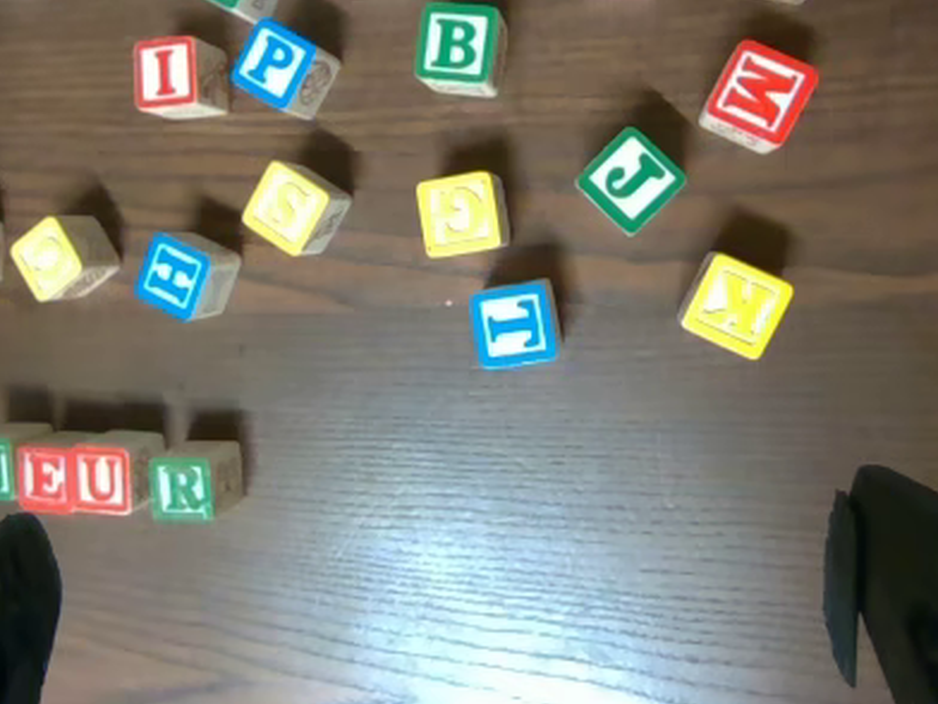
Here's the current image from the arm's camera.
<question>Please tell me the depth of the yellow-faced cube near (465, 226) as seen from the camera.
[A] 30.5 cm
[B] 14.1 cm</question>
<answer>A</answer>
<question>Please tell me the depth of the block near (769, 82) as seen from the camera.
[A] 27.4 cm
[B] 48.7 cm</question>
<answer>A</answer>
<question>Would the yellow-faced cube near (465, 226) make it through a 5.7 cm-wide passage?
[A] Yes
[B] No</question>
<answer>A</answer>
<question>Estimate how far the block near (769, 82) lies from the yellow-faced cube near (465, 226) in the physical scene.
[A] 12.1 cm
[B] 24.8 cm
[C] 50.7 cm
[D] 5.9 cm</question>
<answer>A</answer>
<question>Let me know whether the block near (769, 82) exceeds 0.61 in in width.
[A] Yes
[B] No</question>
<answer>A</answer>
